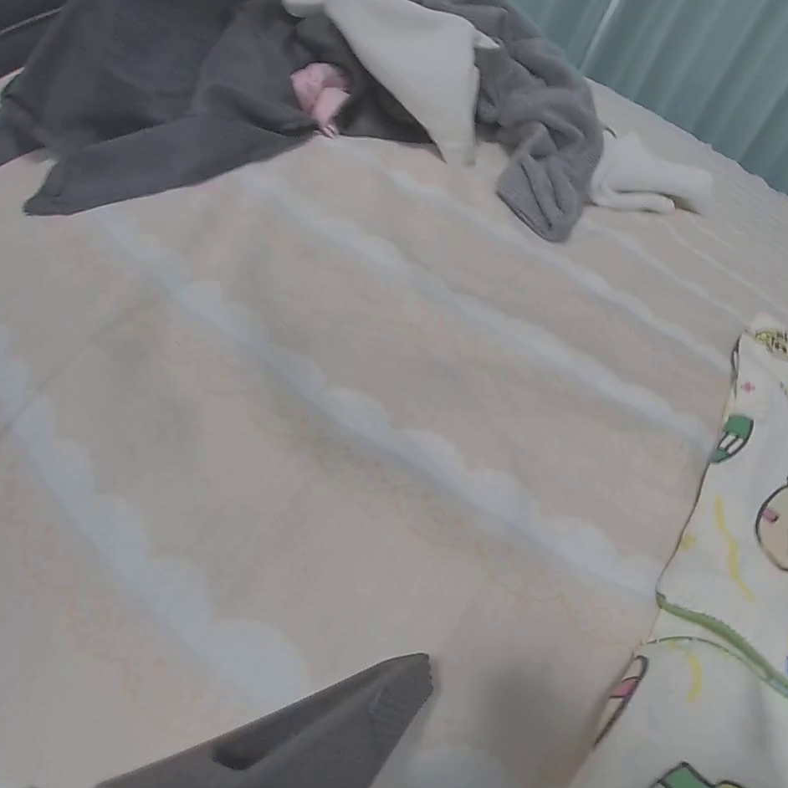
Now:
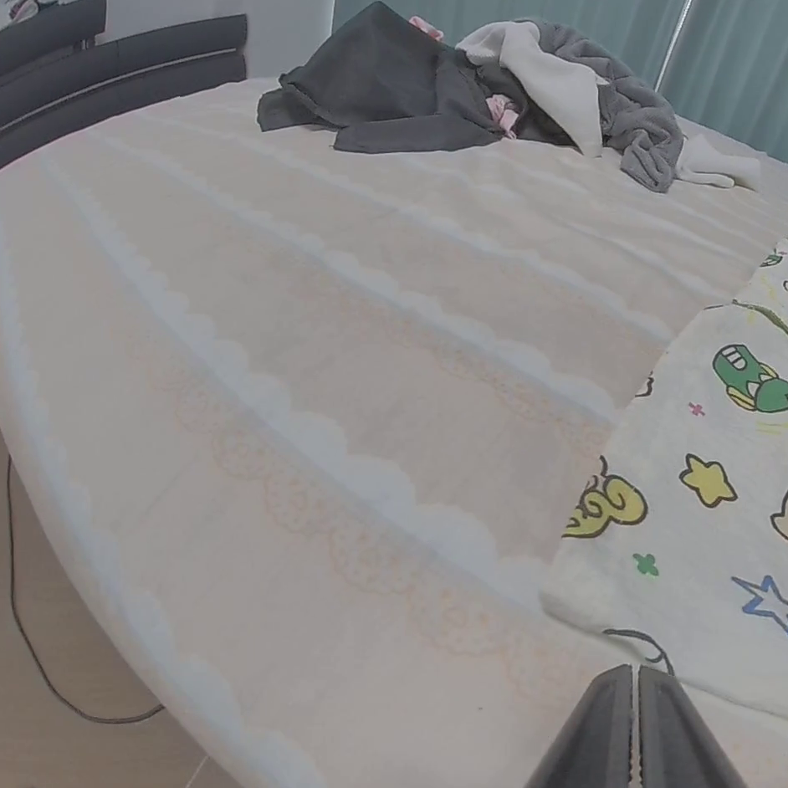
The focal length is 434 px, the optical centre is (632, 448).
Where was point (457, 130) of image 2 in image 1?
[220, 142]
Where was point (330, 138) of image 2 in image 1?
[37, 182]
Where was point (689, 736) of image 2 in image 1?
on the gripper
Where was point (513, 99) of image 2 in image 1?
[342, 69]
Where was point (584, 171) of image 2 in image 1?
[426, 206]
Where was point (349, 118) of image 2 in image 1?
[72, 139]
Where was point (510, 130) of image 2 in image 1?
[329, 123]
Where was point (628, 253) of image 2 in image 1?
[438, 494]
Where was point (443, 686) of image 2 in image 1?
out of view
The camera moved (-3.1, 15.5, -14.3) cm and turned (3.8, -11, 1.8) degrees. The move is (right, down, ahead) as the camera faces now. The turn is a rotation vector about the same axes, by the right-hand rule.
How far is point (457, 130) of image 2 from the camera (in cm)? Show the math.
In image 1: (220, 142)
Lens distortion: too large to triangulate
Depth by eye ≈ 33.6 cm
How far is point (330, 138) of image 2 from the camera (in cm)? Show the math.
In image 1: (37, 182)
Lens distortion: too large to triangulate
Depth by eye ≈ 29.1 cm
